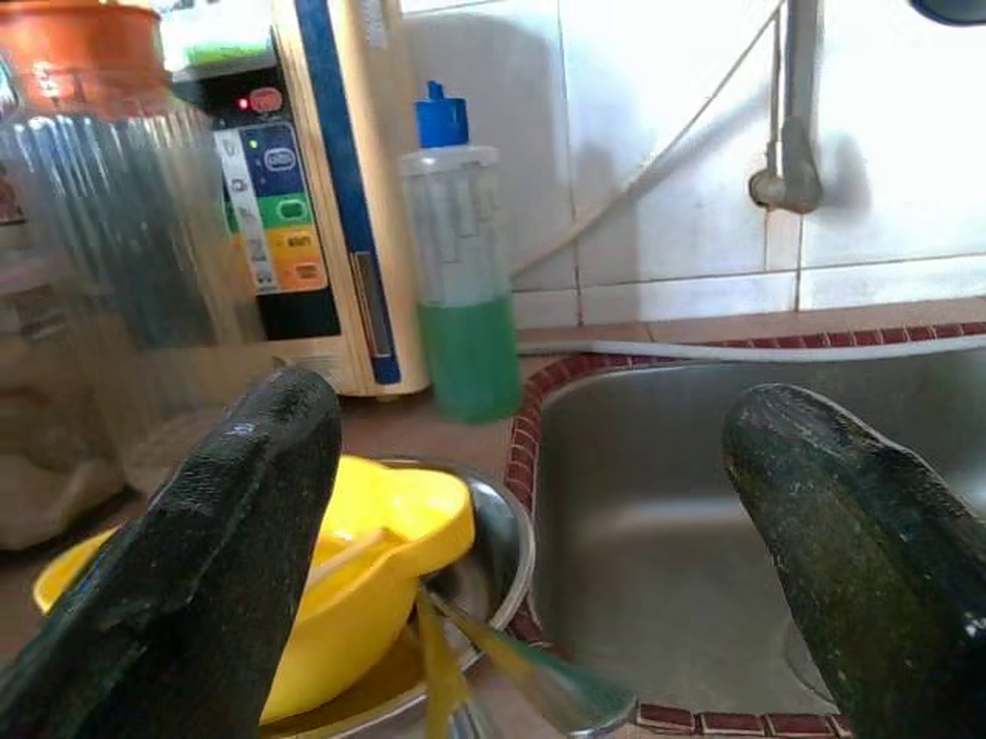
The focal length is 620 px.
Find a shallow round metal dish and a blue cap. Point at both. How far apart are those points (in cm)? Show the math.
Shallow round metal dish: pixel (503, 562), depth ≈ 23.8 cm
Blue cap: pixel (442, 122), depth ≈ 34.5 cm
Offset across the image ≈ 21.5 cm
Depth offset = 34.5 - 23.8 = 10.7 cm
Distance = √(offset across the image² + depth offset²) = √(21.5² + 10.7²) = 24.0 cm
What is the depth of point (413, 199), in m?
0.35
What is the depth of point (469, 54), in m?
0.48
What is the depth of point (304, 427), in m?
0.08
